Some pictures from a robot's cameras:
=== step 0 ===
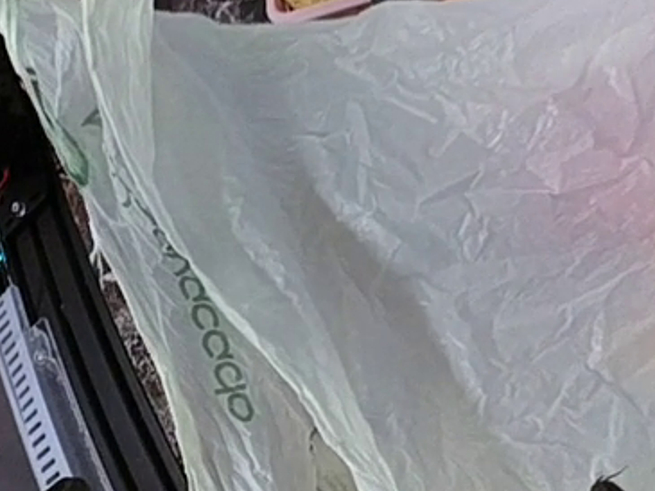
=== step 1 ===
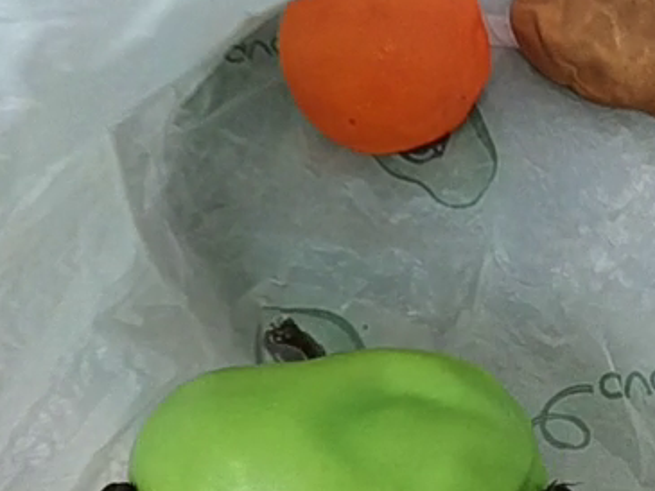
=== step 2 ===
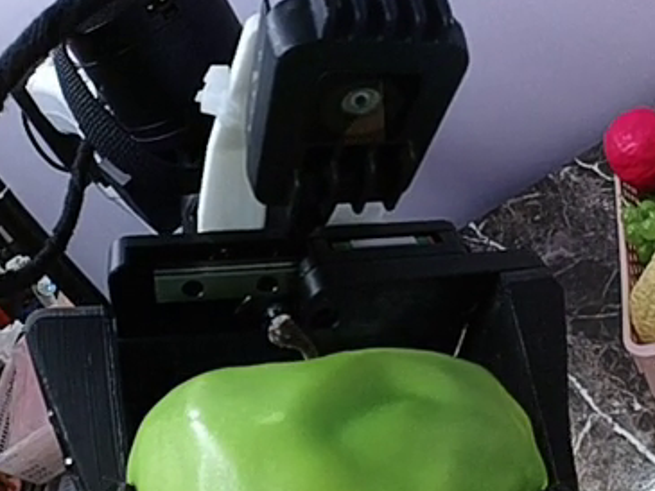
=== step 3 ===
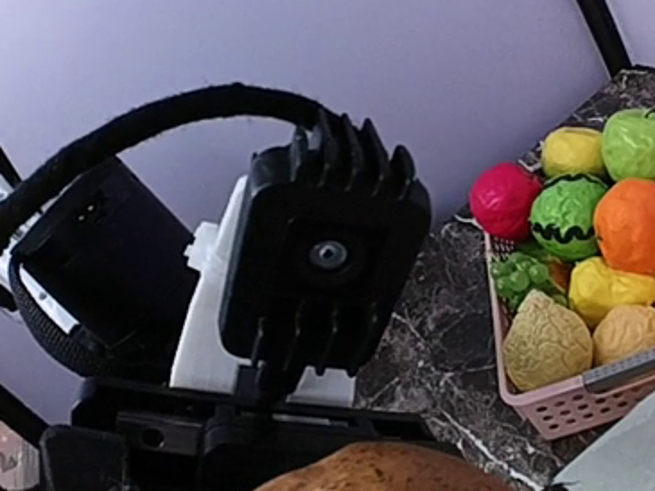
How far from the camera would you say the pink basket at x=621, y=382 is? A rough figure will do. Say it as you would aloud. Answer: Sixteen inches.
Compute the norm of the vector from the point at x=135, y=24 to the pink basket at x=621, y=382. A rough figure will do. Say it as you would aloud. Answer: Twenty-four inches.
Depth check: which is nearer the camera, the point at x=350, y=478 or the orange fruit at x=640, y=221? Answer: The point at x=350, y=478.
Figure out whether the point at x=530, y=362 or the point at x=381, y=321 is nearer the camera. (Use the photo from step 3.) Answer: The point at x=381, y=321.
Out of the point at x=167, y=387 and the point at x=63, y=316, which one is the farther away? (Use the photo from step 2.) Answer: The point at x=167, y=387.
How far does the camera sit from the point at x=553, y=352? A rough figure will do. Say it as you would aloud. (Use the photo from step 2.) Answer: Six inches.
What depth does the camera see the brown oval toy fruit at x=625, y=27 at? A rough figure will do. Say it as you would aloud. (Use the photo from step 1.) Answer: Seven inches.
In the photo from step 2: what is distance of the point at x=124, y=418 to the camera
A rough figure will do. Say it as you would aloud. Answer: Five inches.
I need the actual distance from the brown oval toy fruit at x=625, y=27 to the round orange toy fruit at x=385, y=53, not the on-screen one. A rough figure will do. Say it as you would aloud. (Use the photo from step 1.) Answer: Four inches.
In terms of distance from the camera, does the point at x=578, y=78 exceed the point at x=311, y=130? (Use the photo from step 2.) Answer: Yes.
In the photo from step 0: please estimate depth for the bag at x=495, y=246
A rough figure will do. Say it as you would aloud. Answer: Nine inches.
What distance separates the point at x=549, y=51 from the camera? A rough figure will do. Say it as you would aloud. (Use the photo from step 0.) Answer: Nine inches.
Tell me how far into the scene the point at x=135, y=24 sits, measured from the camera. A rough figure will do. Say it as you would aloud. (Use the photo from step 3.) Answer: Twenty-five inches.
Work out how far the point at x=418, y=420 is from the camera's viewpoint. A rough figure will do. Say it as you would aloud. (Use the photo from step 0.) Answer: Seven inches.
